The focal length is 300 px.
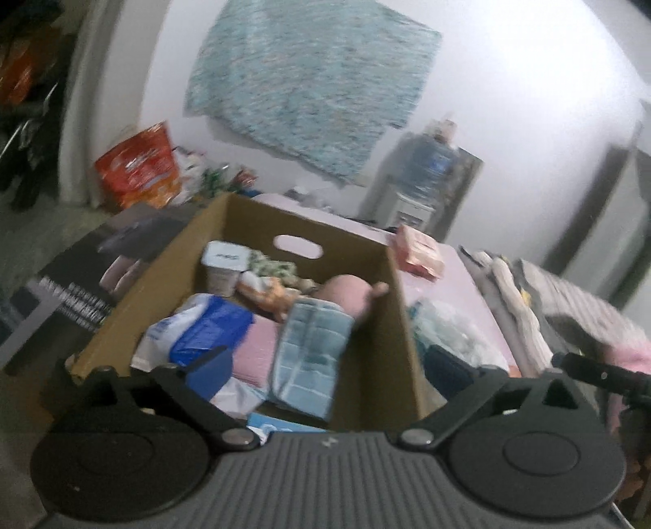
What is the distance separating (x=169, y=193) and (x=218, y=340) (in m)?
1.416

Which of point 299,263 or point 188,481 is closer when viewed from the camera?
point 188,481

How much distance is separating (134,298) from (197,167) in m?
1.626

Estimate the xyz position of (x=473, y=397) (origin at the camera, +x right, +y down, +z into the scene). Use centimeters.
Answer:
(4.2, 3.4, 7.5)

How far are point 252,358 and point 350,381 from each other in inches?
5.30

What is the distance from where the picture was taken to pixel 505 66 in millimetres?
1430

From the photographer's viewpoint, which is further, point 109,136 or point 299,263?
point 109,136

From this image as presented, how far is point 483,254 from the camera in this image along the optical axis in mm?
891

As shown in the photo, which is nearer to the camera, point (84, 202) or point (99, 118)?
point (99, 118)

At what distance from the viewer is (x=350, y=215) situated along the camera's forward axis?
81.86 inches

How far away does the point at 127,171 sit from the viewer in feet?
3.729

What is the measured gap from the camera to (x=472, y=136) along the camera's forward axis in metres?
1.740

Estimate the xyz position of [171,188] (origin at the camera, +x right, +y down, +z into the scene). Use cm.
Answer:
(-80.7, -46.2, 138.3)

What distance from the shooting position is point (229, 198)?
1.509 ft

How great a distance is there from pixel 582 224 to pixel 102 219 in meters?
3.455

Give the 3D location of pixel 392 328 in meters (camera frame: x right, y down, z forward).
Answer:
(0.080, 0.063, 0.368)

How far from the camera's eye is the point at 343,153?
183.3 cm

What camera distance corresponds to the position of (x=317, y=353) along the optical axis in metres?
0.361

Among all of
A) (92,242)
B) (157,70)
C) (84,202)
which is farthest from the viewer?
(157,70)

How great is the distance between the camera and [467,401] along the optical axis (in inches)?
2.90

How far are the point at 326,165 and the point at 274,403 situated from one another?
1773 mm

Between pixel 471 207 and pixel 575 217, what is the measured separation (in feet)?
3.982

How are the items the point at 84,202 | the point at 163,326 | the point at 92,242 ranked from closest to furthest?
the point at 163,326
the point at 92,242
the point at 84,202
